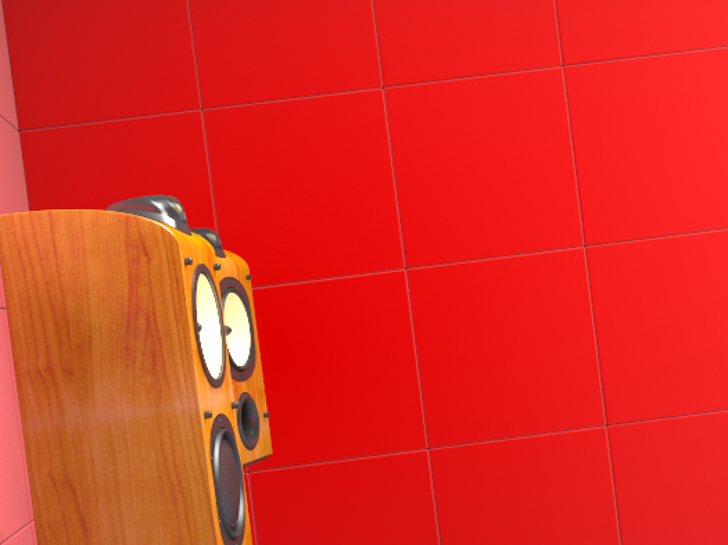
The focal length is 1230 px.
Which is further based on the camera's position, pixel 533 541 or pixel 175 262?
pixel 533 541

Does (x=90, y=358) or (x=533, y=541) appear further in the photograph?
(x=533, y=541)

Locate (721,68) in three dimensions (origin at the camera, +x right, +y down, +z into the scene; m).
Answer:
(0.99, -0.56, 3.50)

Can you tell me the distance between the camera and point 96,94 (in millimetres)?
3362

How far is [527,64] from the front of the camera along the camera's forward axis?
3.45 metres

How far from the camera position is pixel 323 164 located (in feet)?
11.1

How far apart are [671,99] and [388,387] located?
1.12 metres

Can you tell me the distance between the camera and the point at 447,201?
342cm

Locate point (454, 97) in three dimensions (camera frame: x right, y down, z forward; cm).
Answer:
(25, -48, 344)

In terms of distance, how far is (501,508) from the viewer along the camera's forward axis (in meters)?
3.38

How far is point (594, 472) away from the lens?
3.40m

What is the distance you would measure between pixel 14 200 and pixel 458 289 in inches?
47.5

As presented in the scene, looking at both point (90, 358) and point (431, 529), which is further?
point (431, 529)

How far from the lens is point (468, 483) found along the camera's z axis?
133 inches

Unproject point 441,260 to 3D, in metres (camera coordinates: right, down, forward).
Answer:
(0.21, -0.03, 3.41)

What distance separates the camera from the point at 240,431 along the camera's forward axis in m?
2.07

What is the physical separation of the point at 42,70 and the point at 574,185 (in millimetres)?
1488

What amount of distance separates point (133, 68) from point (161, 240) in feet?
6.49

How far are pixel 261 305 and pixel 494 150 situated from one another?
0.77 metres

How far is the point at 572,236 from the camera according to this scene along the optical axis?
11.3 feet

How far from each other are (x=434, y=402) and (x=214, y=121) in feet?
3.21
